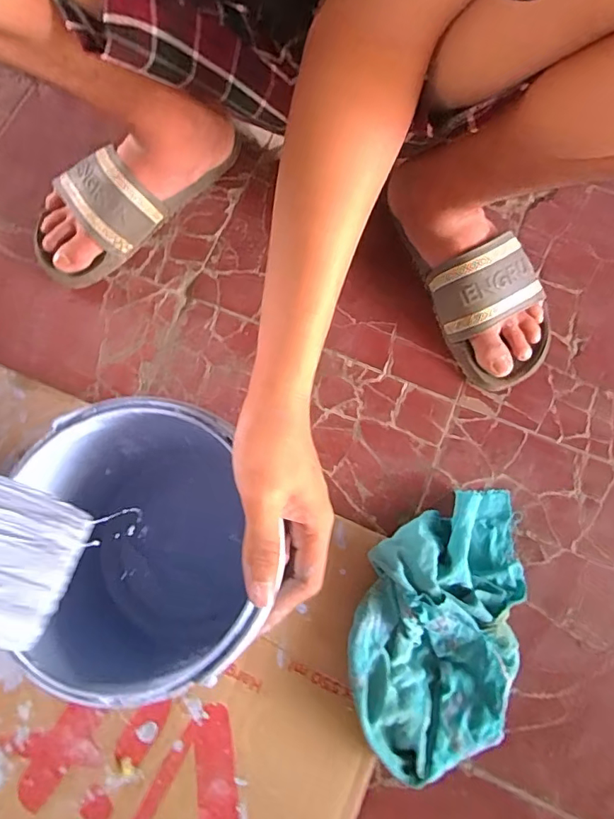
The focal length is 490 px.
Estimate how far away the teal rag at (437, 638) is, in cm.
43.9
